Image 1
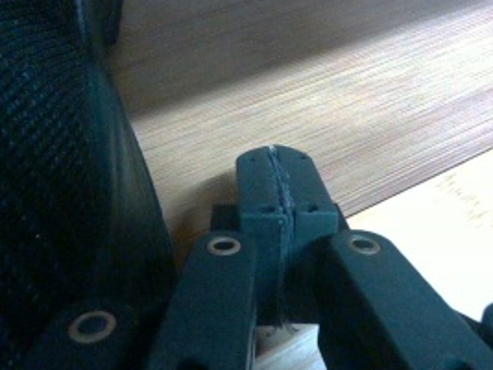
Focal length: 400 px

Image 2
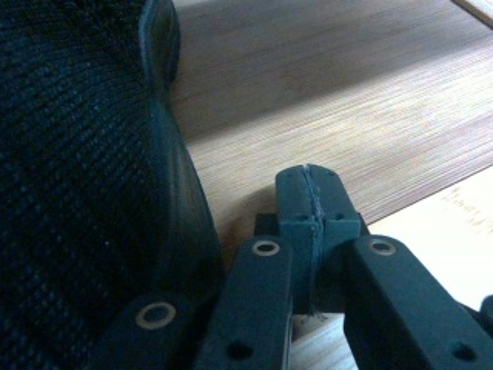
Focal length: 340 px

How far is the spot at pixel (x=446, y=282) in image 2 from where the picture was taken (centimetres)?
9.9 centimetres

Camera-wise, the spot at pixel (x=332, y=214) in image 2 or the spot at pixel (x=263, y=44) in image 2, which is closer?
the spot at pixel (x=332, y=214) in image 2

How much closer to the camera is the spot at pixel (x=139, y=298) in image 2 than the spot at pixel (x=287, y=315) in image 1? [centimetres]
2.4 centimetres

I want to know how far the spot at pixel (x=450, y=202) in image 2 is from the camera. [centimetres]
10.9 centimetres

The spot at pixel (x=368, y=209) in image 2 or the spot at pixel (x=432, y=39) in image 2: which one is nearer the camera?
the spot at pixel (x=368, y=209) in image 2

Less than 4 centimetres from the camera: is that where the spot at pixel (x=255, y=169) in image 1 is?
no

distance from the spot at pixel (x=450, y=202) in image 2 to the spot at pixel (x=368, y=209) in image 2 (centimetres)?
2.8 centimetres

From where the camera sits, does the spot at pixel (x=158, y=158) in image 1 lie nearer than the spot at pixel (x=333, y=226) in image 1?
no

